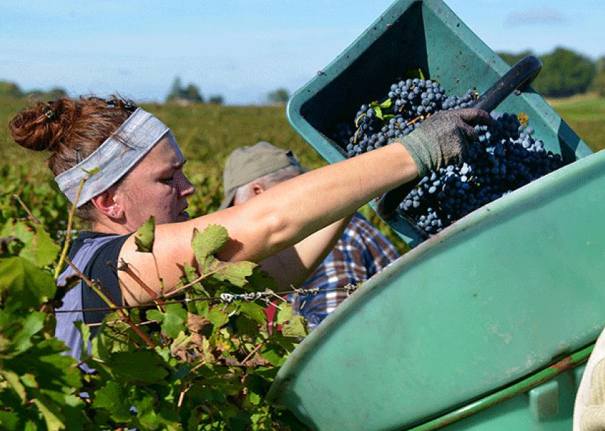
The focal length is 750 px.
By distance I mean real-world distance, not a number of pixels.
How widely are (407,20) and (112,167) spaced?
39.5 inches

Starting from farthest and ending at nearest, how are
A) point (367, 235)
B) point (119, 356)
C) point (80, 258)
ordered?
point (367, 235)
point (80, 258)
point (119, 356)

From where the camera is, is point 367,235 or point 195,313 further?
point 367,235

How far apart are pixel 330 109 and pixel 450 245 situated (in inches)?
48.4

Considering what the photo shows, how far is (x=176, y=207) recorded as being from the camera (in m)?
2.20

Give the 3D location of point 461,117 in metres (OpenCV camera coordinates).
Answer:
(0.39, -0.24, 1.86)

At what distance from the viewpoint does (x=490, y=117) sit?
198 cm

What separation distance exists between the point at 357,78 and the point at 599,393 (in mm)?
1413

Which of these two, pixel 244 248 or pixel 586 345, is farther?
pixel 244 248

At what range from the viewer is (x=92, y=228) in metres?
2.29

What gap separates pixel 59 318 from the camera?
6.50 ft

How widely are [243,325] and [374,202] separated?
0.81 metres

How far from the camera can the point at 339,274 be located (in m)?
3.62

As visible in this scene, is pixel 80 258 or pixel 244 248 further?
pixel 80 258

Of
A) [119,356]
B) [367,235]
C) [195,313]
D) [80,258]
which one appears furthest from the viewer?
[367,235]

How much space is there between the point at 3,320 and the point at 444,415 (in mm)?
767

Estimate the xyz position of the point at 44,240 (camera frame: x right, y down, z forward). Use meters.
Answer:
(-0.36, 0.04, 1.06)

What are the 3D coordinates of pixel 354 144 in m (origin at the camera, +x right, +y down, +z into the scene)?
(0.16, -0.22, 2.29)

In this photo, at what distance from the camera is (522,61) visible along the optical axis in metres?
2.10

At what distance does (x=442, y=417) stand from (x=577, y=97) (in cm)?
8290

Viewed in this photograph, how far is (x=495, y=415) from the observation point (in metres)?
1.33

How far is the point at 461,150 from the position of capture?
1.77 meters

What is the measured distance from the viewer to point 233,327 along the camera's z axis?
6.16ft
